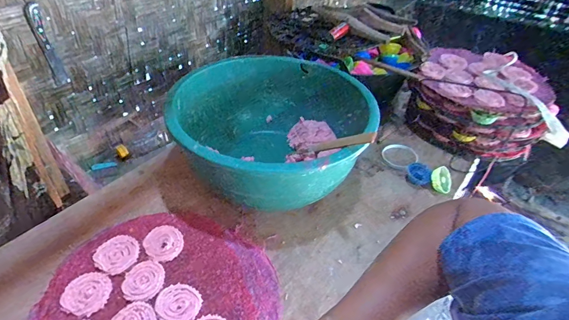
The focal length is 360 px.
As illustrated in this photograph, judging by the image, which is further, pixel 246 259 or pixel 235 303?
pixel 246 259

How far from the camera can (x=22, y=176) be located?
2.288 ft

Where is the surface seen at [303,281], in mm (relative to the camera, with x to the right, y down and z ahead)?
(36, 228, 674)

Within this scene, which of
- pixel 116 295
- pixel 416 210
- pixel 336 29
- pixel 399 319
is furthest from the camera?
pixel 336 29

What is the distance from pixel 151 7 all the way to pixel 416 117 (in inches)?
30.05

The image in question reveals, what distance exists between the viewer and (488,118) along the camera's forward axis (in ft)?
2.964

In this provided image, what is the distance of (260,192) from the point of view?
0.689m

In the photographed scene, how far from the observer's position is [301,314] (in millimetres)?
626

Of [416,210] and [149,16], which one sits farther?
[149,16]

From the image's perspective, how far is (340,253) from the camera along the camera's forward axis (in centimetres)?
73.6

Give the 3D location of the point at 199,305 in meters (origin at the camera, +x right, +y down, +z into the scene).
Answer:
(-0.145, 0.247, 0.612)

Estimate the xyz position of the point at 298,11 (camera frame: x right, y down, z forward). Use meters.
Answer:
(0.046, -0.499, 1.226)

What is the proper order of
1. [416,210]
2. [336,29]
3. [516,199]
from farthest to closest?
[516,199] → [336,29] → [416,210]

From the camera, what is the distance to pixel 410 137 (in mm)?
1053

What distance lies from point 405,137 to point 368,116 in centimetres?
26.4

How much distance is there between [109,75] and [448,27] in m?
2.322

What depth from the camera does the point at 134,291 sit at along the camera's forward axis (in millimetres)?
621

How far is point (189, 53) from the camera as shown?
110.6 centimetres

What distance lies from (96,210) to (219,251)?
314 mm

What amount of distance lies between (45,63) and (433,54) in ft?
3.270

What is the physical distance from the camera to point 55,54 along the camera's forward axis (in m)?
0.802

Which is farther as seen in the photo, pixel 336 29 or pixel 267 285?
pixel 336 29

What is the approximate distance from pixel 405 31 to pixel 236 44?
54.7 centimetres
